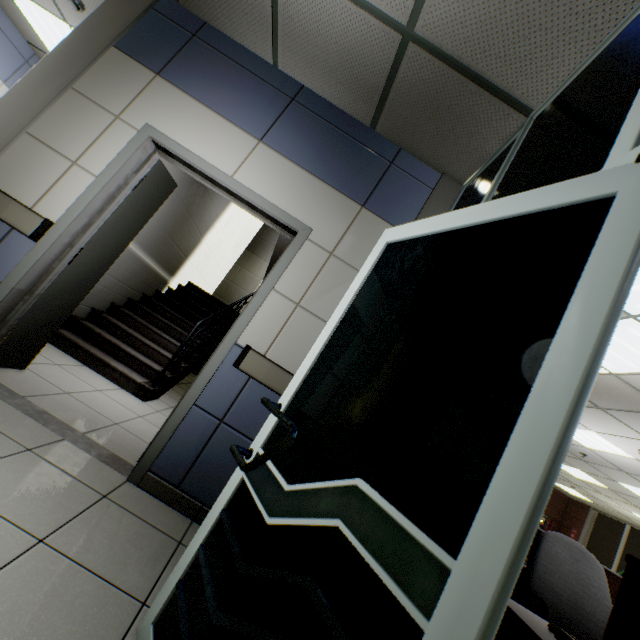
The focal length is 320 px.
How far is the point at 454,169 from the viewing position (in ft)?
8.85

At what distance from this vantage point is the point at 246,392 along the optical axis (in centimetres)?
230

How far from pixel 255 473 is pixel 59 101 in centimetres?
316

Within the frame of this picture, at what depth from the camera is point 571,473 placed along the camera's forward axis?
32.4 feet

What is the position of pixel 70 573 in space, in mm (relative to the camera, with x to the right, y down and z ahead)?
(-991, 1007, 1271)

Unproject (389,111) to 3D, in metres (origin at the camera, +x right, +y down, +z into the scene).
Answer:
(0.56, -1.67, 2.56)

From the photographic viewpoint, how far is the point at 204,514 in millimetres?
2117

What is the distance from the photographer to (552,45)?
67.0 inches

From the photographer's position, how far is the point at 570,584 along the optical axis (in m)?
2.08

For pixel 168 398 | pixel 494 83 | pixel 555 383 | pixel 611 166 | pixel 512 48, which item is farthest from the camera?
pixel 168 398

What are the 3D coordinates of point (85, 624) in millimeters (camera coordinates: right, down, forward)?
(-827, 1074, 1129)

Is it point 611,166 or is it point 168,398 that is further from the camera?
point 168,398

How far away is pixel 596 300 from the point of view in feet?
2.20

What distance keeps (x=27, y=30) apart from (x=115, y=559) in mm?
6894

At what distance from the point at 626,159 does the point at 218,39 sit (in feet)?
10.7

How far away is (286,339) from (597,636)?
2661 mm

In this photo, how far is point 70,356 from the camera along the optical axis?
3.74m

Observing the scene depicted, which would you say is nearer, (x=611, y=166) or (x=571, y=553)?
(x=611, y=166)

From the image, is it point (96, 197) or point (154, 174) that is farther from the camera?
point (154, 174)

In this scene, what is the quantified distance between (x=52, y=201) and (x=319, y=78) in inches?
89.9

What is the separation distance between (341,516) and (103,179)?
2.77 metres

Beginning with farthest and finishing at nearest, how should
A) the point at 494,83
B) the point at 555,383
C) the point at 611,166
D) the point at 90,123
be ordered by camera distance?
1. the point at 90,123
2. the point at 494,83
3. the point at 611,166
4. the point at 555,383

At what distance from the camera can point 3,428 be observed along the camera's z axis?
6.07ft
